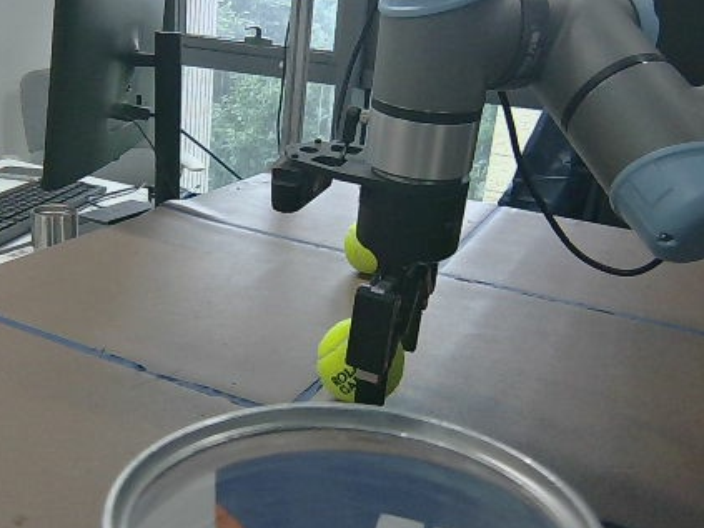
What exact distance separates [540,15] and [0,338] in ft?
1.638

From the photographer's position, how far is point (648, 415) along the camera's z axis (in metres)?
0.662

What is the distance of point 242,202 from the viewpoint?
1.162 meters

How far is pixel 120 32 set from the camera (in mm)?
1104

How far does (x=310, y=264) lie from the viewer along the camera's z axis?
923 millimetres

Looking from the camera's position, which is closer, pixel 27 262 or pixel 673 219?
pixel 673 219

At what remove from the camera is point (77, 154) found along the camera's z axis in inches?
40.76

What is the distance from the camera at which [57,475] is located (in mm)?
484

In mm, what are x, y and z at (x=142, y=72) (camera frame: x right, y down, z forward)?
(-336, -308, 1212)

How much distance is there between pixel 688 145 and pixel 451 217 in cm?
13.8

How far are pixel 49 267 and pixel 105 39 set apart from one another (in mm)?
388

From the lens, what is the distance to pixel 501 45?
1.515 feet

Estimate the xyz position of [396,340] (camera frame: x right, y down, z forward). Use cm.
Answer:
(3.0, 5.2, 53.0)

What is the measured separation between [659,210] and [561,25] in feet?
0.431

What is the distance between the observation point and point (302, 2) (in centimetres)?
133.9

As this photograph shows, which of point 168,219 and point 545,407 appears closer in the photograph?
point 545,407

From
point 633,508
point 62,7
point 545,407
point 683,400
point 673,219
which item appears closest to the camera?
point 673,219

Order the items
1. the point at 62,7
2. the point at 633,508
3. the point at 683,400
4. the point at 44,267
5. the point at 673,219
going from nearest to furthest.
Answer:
1. the point at 673,219
2. the point at 633,508
3. the point at 683,400
4. the point at 44,267
5. the point at 62,7

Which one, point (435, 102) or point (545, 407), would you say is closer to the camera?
point (435, 102)

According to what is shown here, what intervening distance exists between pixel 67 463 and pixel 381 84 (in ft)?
1.040

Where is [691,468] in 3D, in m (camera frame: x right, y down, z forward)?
(0.245, 0.148, 0.590)

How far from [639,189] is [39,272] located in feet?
1.999

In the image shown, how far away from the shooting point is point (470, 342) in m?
0.760
